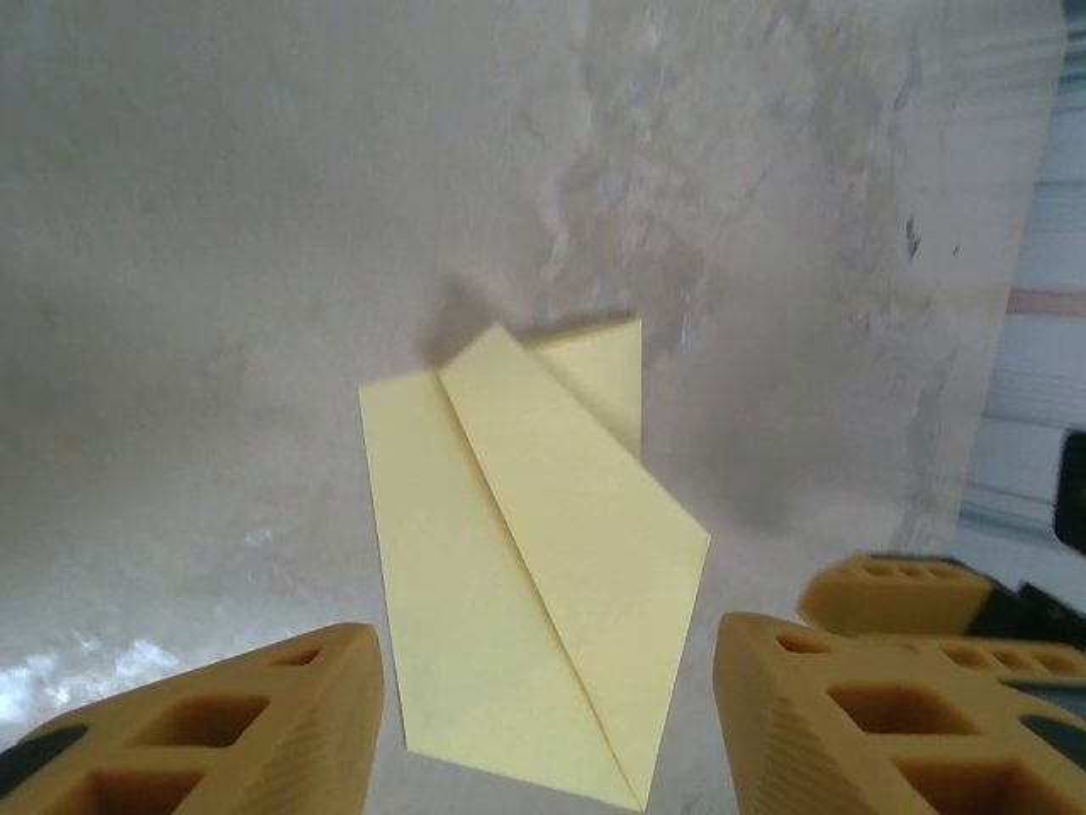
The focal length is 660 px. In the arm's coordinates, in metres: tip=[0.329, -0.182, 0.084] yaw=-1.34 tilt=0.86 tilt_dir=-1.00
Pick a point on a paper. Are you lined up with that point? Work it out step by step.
Paper: pixel (535, 579)
Going straight down, the gripper lands at: (307, 523)
Offset right in the image ≈ 0.068 m
Offset up in the image ≈ -0.037 m
Image right, in the arm's axes = (cos(yaw), sin(yaw)) = (cos(-1.34), sin(-1.34)) = (0.229, -0.973)
Image up, in the arm's axes = (-sin(yaw), cos(yaw)) = (0.973, 0.229)
Move = offset right × image right + offset up × image up = 0.068 × (0.229, -0.973) + (-0.037) × (0.973, 0.229) = (-0.020, -0.075) m
New position = tip + move = (0.329, -0.182) + (-0.020, -0.075) = (0.309, -0.257) m
Length of the move = √((-0.020)² + (-0.075)²) = 0.078 m
Lined up (within 0.02 m)? 0.078 ≥ 0.02, so no
